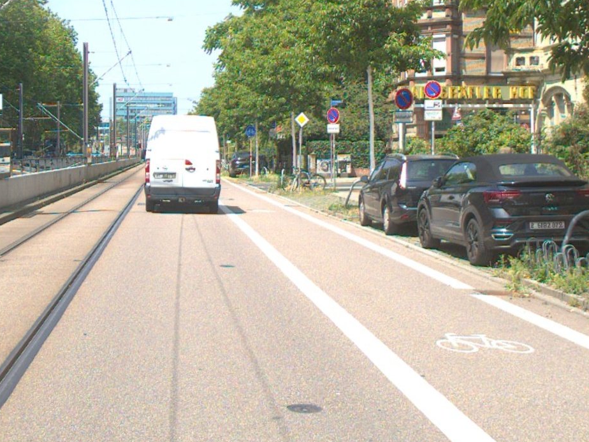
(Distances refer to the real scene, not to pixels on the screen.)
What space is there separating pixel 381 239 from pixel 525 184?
5.31 meters

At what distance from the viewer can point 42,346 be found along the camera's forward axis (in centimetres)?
827

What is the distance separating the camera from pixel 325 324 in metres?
9.71

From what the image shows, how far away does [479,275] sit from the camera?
14269 mm

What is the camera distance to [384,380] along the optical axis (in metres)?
7.48

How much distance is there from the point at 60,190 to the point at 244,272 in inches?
1055

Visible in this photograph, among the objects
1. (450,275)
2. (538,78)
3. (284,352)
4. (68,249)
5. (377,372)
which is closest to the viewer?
(377,372)

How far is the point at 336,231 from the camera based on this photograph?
2144cm

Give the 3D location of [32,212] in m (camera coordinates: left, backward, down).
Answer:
(6.93, -26.74, -0.20)

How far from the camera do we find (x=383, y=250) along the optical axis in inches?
692

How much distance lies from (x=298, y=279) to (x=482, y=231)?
127 inches

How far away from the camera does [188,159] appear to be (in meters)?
26.4

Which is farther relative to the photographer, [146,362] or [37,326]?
[37,326]

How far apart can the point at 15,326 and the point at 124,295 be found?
221 centimetres

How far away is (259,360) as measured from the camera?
7.97m

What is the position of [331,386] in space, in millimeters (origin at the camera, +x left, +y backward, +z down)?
(-242, -7204, 1080)

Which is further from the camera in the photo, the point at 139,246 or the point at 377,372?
the point at 139,246

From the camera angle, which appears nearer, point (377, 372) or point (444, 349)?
point (377, 372)

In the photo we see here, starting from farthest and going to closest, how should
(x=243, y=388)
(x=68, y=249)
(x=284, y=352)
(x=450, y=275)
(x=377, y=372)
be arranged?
(x=68, y=249)
(x=450, y=275)
(x=284, y=352)
(x=377, y=372)
(x=243, y=388)

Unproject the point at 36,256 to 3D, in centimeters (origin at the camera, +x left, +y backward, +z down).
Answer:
(389, -1528, 52)

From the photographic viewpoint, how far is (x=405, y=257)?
54.2 feet

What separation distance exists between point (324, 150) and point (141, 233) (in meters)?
40.9

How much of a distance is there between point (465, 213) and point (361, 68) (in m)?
11.5
